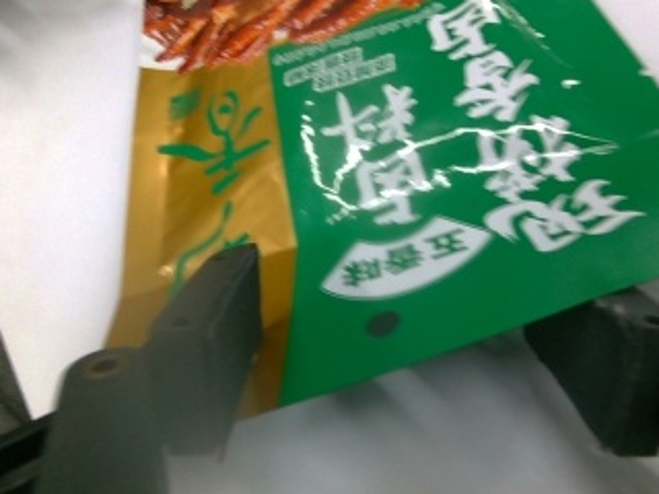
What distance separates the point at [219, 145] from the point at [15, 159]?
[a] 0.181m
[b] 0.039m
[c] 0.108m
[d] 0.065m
[c] 0.108m
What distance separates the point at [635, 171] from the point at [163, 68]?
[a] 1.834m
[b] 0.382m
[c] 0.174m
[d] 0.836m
[c] 0.174m
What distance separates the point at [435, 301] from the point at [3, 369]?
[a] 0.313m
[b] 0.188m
[a] 0.313m
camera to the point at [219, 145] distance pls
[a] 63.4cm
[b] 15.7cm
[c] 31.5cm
[b] 15.7cm
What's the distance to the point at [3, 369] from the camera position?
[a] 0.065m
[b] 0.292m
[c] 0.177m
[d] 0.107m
[b] 0.292m
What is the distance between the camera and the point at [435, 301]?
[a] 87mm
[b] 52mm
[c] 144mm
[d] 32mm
[a] 87mm
